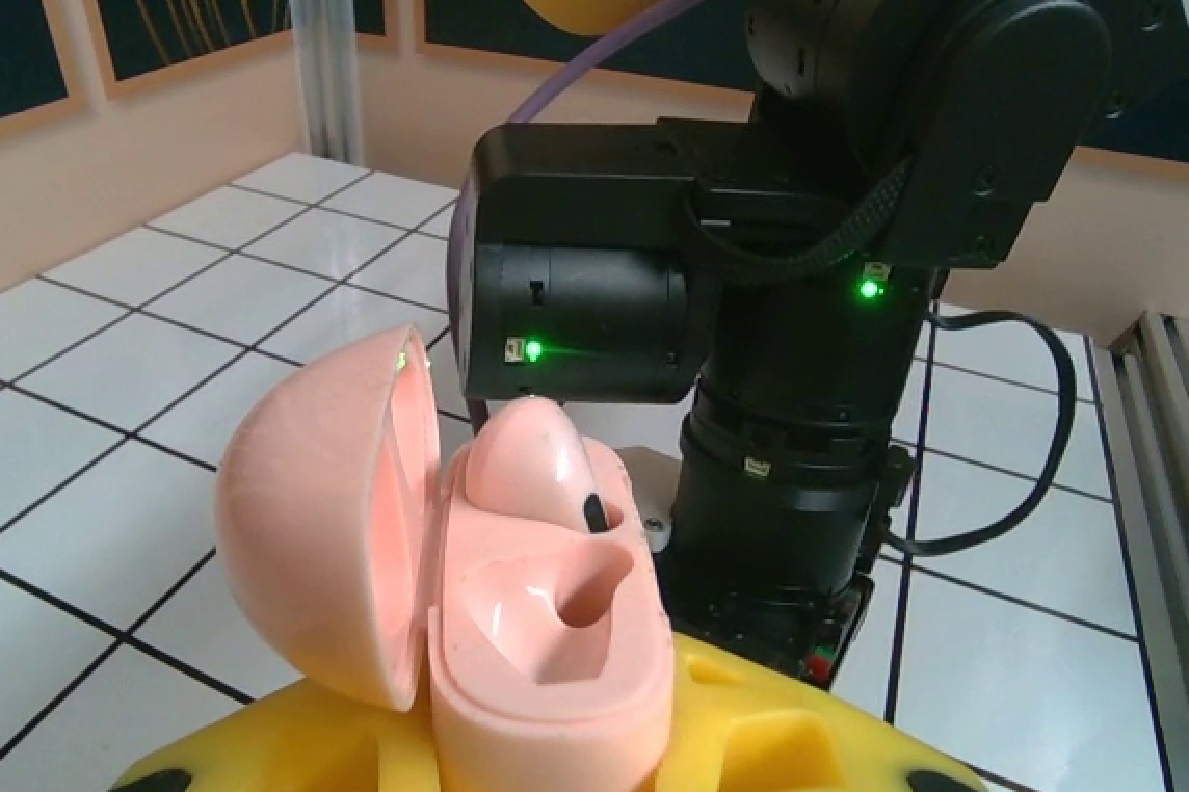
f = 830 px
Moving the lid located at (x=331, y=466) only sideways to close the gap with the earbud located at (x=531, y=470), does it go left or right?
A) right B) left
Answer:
A) right
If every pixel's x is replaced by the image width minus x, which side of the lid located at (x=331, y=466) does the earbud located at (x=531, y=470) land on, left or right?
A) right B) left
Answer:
B) left
